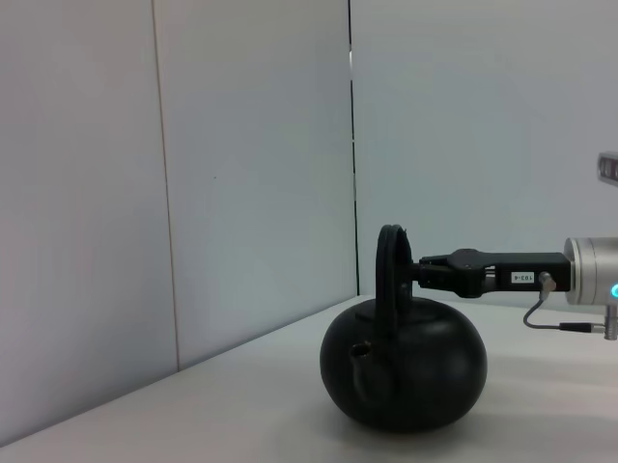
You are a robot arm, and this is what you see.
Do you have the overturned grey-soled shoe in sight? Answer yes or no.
No
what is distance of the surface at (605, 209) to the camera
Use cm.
78.2
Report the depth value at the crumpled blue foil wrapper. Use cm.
Can't see any crumpled blue foil wrapper
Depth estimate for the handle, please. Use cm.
45.0
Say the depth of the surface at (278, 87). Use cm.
79.3
